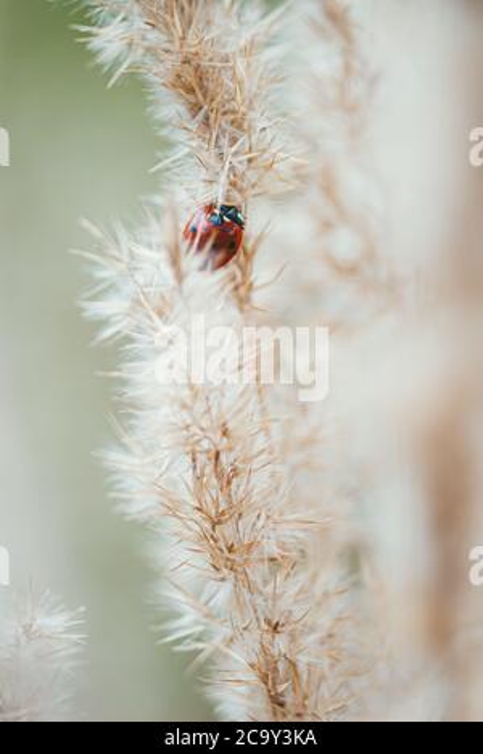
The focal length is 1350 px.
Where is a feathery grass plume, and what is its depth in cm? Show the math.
Pixel: (214, 495)
Edges: (123, 234), (292, 717)
Size in the image = sqrt((292 - 123)^2 + (717 - 234)^2) = 512 px
Actual size ≈ 5.0 cm
Distance from the camera = focal length * actual size / size in the image = 1350 * 5.0 / 512 = 13.2 cm
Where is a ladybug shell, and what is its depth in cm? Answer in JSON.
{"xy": [214, 236], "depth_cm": 12.8}
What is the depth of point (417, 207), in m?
0.17
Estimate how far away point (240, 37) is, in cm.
13.1
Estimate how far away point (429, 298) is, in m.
0.16
